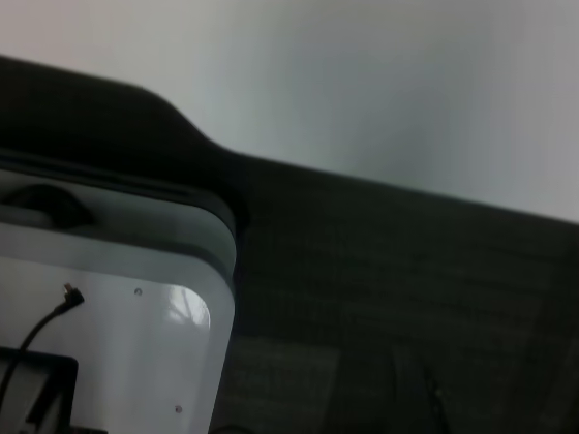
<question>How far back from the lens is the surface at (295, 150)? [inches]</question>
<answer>I'd say 14.4 inches.</answer>
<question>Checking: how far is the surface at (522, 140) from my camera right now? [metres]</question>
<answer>0.378 metres from the camera.</answer>
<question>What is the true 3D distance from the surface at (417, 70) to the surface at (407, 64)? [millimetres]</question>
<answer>Best guess: 7 millimetres.</answer>
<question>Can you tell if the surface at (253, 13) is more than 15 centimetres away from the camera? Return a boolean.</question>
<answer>True</answer>
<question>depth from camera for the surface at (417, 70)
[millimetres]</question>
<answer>Its depth is about 358 millimetres.</answer>
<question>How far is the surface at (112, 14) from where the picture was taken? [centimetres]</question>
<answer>Somewhere near 33.4 centimetres.</answer>
